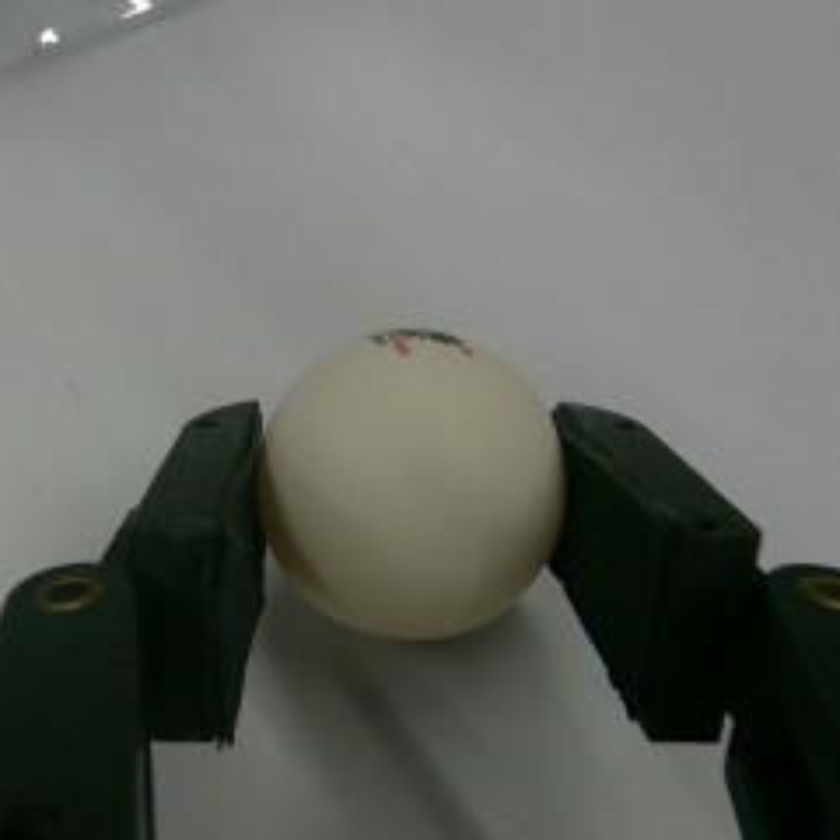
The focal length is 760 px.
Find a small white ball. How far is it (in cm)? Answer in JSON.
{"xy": [411, 484], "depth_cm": 7.2}
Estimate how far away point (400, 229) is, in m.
0.148
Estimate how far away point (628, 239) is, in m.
0.152
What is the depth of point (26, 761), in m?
0.048
